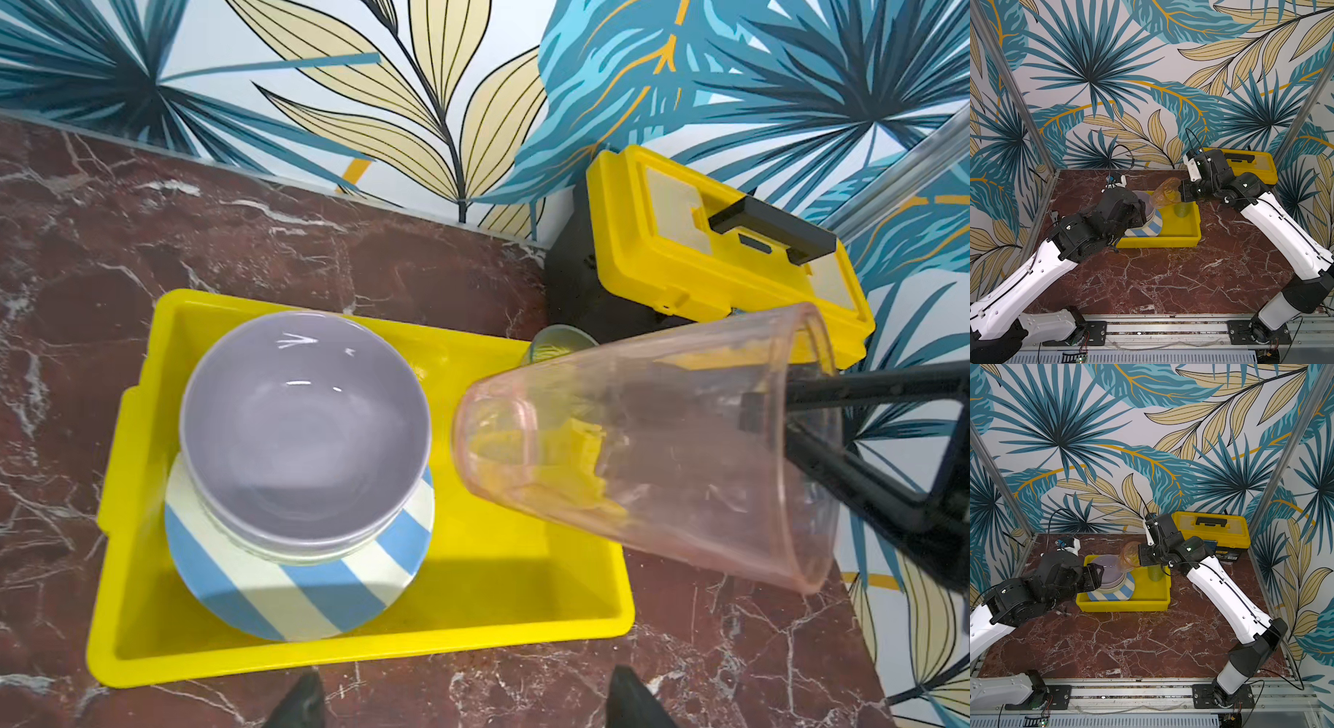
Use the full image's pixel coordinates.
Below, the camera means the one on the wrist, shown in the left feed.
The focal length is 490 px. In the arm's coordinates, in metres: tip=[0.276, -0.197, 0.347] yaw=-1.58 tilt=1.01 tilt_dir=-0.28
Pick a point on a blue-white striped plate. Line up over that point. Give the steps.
Blue-white striped plate: at (296, 596)
Spot straight below the gripper: (283, 691)
Gap right in the image ≈ -0.004 m
Gap up in the image ≈ 0.058 m
Image right, in the arm's axes = (cos(yaw), sin(yaw)) = (cos(-1.58), sin(-1.58)) = (-0.009, -1.000)
Image up, in the arm's axes = (-sin(yaw), cos(yaw)) = (1.000, -0.009)
Move = gap right × image right + gap up × image up = -0.004 × (-0.009, -1.000) + 0.058 × (1.000, -0.009) = (0.058, 0.003) m
Target = tip + move = (0.276, -0.197) + (0.058, 0.003) = (0.334, -0.194) m
Length of the move = √(0.058² + 0.003²) = 0.058 m
Lined up before the move (within 0.02 m)? 0.058 ≥ 0.02, so no
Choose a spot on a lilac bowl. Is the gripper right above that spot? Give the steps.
Lilac bowl: at (304, 429)
Spot straight below the gripper: (283, 691)
Gap right in the image ≈ -0.019 m, ignoring height (the point only appears right of the landing spot because of the viewpoint)
Gap up in the image ≈ 0.161 m
Image right, in the arm's axes = (cos(yaw), sin(yaw)) = (cos(-1.58), sin(-1.58)) = (-0.009, -1.000)
Image up, in the arm's axes = (-sin(yaw), cos(yaw)) = (1.000, -0.009)
Move = gap right × image right + gap up × image up = -0.019 × (-0.009, -1.000) + 0.161 × (1.000, -0.009) = (0.161, 0.018) m
Target = tip + move = (0.276, -0.197) + (0.161, 0.018) = (0.437, -0.179) m
Length of the move = √(0.161² + 0.018²) = 0.162 m
Lined up (within 0.02 m)? 0.162 ≥ 0.02, so no
